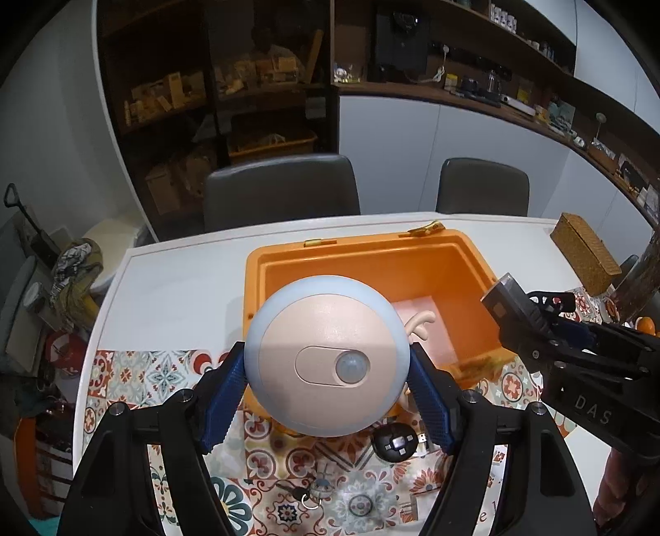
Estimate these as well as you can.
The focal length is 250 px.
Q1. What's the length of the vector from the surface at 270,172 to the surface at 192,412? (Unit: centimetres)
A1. approx. 56.9cm

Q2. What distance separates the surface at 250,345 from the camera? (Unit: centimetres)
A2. approx. 9.6cm

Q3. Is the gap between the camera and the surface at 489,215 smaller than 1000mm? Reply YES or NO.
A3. YES

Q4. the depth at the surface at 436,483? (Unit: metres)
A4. approx. 0.229m

